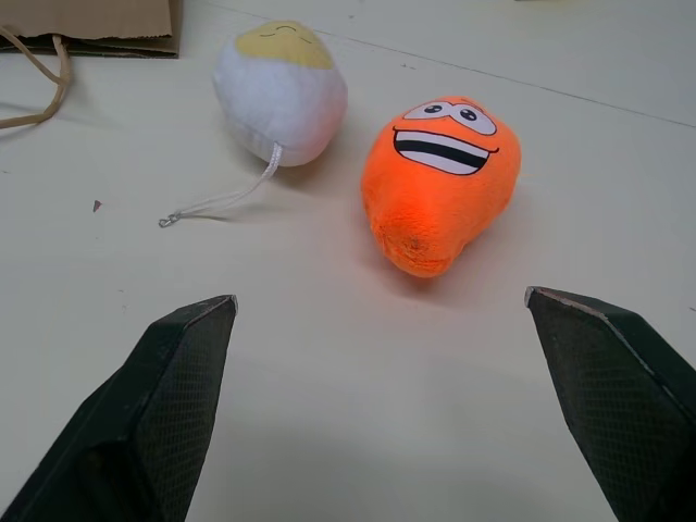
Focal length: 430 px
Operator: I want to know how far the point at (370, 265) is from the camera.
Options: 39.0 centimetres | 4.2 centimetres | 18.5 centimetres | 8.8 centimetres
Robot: 18.5 centimetres
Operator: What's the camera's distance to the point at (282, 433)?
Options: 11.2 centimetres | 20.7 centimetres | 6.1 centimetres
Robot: 11.2 centimetres
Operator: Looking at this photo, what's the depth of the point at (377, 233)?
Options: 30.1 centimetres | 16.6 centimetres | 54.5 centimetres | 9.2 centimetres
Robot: 16.6 centimetres
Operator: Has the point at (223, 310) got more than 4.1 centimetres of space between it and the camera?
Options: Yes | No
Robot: Yes
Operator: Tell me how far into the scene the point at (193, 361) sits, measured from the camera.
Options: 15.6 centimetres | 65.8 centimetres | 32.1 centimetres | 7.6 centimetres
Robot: 7.6 centimetres
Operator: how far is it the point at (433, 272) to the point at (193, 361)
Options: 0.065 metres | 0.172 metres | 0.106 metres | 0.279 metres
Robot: 0.106 metres
